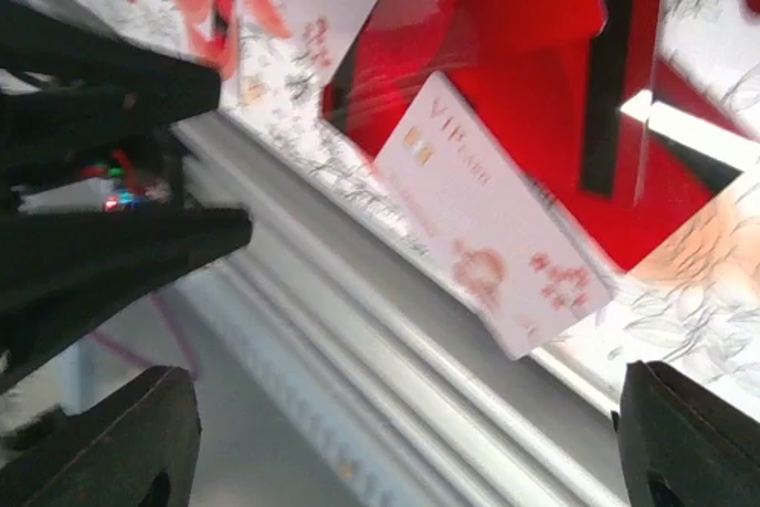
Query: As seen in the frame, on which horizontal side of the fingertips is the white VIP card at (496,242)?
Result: Right
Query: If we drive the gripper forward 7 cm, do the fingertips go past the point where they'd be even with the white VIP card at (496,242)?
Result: No
